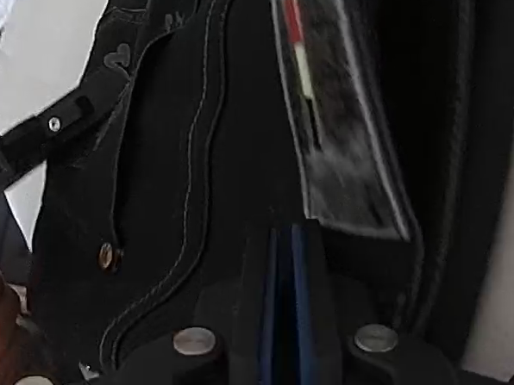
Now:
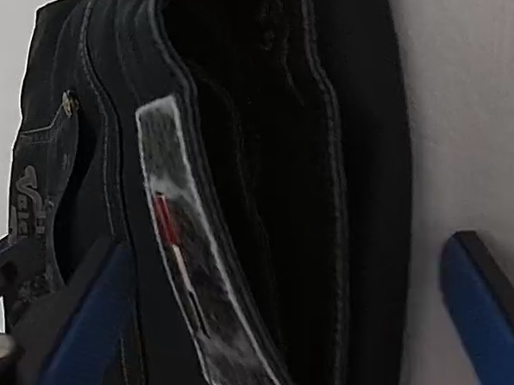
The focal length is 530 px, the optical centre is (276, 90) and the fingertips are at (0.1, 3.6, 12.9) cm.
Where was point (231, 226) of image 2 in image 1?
[362, 18]
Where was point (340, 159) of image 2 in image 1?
out of view
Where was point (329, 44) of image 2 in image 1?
out of view
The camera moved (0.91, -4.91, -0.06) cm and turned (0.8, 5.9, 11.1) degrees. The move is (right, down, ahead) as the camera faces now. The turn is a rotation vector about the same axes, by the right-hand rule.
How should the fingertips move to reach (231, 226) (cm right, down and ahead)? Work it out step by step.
In image 1: (362, 18)
Lens distortion: small
Without the rotation = (362, 18) rotated by (-0.8, -5.9, -11.1) degrees = (292, 16)
Shift in y = 16 − 226 = -210 px
Pixels from centre = 16 − 90 = -74 px
Depth = (focal length × move down − pixels from centre × move ahead) / shift = (530 × (-4.91) − (-74) × (-0.06)) / (-210) = (-2602.3 − 4.44) / (-210) = -2606.74 / (-210) = 12.4 cm
Right of the camera = (x − centre x) × depth / focal length = (231 − 276) × 12.4 / 530 = -1.1 cm
Down from the camera = (y − centre y) × depth / focal length = (226 − 90) × 12.4 / 530 = 3.2 cm
From the fingertips = (right, down, depth) − fingertips = (-1.1, 3.2, 12.4) − (0.1, 3.6, 12.9) = (-1.2, -0.4, -0.5) cm
Between the fingers? yes
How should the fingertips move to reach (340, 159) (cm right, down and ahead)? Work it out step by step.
In image 1: out of view, so can't triangulate
Depth ≈ 11.7 cm
Right of the camera = (x − centre x) × depth / focal length = (340 − 276) × 11.7 / 530 = 1.4 cm
Down from the camera = (y − centre y) × depth / focal length = (159 − 90) × 11.7 / 530 = 1.5 cm
From the fingertips = (right, down, depth) − fingertips = (1.4, 1.5, 11.7) − (0.1, 3.6, 12.9) = (1.3, -2.1, -1.2) cm
Between the fingers? no
